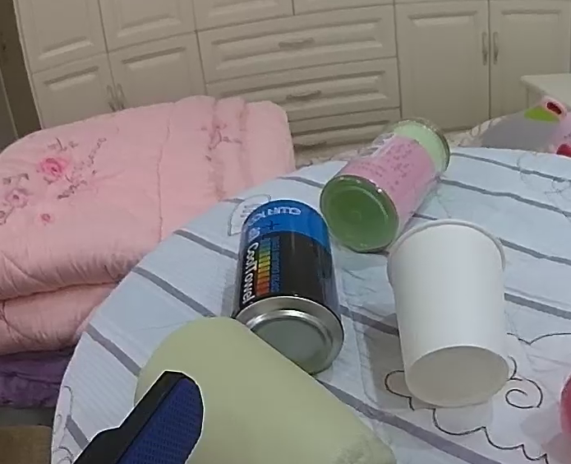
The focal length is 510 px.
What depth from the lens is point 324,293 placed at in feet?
0.932

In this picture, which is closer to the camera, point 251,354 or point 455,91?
point 251,354

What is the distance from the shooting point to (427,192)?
42.6 cm

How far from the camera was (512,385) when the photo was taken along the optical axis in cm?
24.9

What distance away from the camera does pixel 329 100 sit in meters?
2.036

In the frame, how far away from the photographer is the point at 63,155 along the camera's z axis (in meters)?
1.284

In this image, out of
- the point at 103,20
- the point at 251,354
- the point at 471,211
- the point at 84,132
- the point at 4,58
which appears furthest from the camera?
the point at 4,58

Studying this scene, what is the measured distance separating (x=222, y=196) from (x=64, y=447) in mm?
787

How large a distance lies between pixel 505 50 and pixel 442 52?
28.2 centimetres

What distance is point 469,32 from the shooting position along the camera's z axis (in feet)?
6.138

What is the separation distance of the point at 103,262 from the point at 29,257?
0.494 ft

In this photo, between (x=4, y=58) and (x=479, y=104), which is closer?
(x=479, y=104)

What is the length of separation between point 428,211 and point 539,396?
22.1 centimetres

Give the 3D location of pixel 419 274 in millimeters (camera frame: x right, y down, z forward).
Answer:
(72, 23, 266)

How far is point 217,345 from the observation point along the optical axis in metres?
0.222

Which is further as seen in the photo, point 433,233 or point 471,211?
point 471,211

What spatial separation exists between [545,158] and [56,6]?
205.2 cm

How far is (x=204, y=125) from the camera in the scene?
137.1cm

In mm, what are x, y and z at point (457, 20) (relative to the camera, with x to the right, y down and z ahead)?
(662, -868, 1847)

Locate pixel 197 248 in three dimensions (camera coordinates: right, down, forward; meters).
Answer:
(-0.078, 0.014, 0.441)

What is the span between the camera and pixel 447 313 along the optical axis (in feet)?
0.784

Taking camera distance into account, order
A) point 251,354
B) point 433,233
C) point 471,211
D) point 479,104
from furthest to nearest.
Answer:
point 479,104 > point 471,211 > point 433,233 > point 251,354

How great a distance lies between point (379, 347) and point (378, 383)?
0.030 metres
